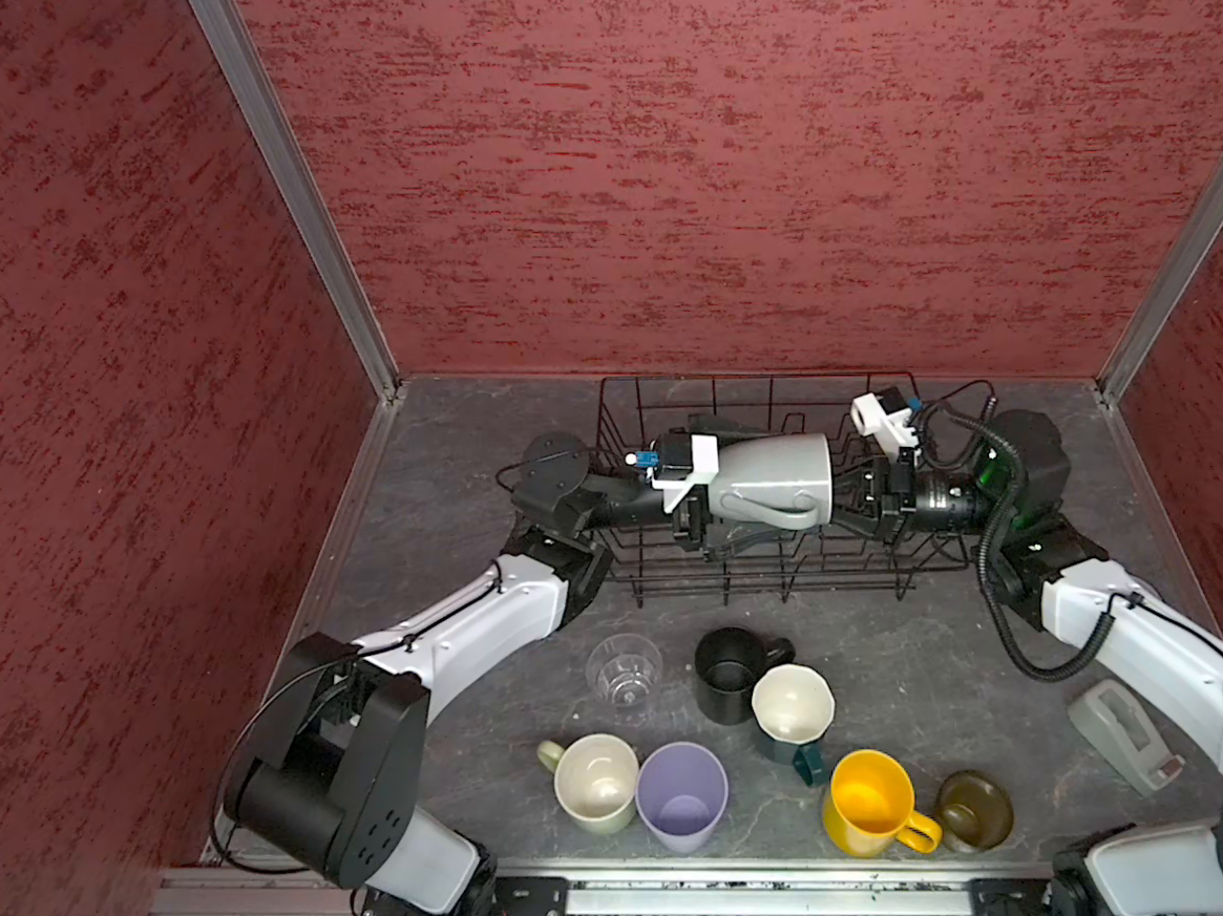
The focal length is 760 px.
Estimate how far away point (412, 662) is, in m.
0.483
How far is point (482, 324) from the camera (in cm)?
119.3
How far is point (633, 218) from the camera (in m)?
1.042
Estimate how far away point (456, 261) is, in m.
1.107
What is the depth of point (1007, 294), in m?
1.145
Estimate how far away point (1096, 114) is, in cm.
93.5
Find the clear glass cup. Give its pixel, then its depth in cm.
(625, 673), 91.5 cm
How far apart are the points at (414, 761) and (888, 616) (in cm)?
65.3
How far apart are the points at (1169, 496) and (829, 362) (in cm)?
55.2
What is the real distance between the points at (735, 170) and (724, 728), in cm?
69.2
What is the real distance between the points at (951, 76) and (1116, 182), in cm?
29.3
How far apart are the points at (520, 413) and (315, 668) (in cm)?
77.6
